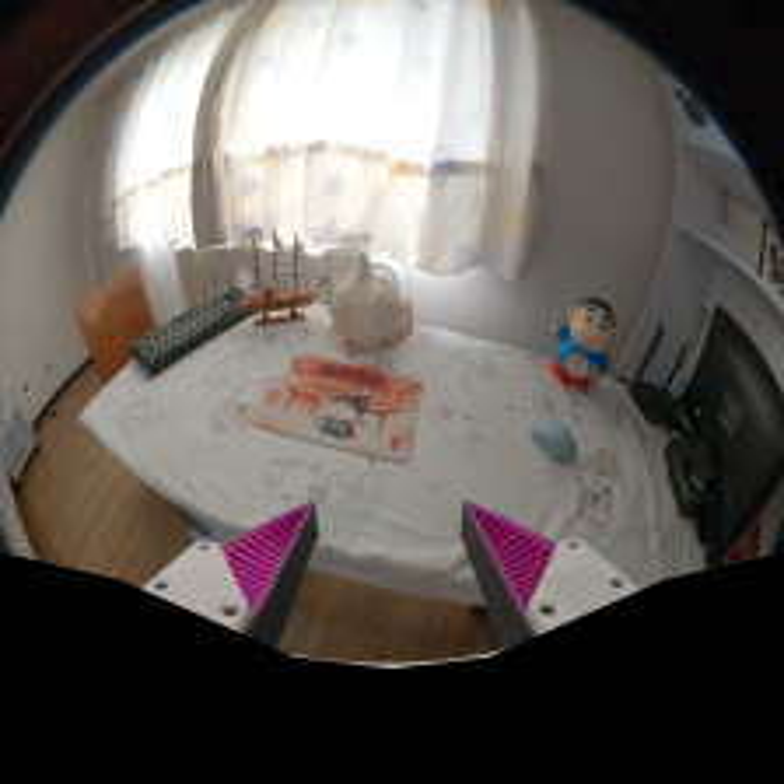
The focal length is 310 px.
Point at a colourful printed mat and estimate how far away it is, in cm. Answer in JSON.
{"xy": [334, 414], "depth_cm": 49.8}
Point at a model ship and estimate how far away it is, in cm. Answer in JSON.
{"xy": [281, 271], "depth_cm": 60.8}
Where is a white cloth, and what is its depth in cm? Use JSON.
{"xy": [211, 439], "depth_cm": 42.0}
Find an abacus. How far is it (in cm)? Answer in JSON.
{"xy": [187, 330], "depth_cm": 56.7}
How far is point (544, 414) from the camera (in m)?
0.556
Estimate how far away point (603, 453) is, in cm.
48.8
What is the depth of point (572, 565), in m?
0.080
